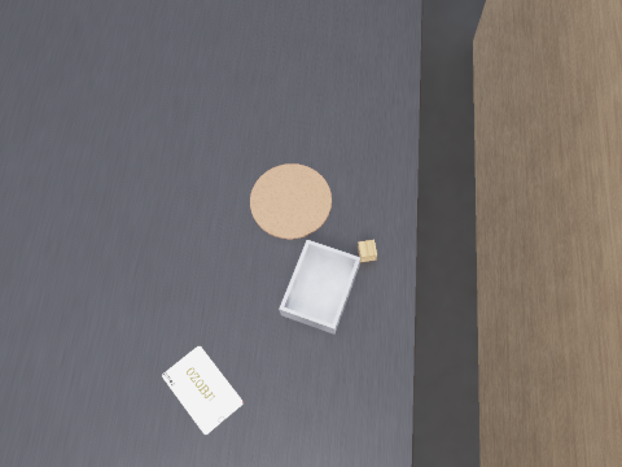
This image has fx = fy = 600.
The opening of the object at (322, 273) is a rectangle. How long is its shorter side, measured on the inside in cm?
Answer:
around 5.9 cm
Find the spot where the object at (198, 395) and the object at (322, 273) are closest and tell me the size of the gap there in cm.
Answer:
around 9.5 cm
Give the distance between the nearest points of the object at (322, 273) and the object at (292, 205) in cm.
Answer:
around 1.6 cm
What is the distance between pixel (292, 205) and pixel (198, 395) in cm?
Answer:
around 25.5 cm
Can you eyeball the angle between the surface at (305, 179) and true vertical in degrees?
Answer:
around 90 deg
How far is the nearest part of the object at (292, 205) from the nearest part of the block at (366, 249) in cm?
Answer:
around 5.4 cm
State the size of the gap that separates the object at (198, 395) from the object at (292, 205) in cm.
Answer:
around 16.0 cm
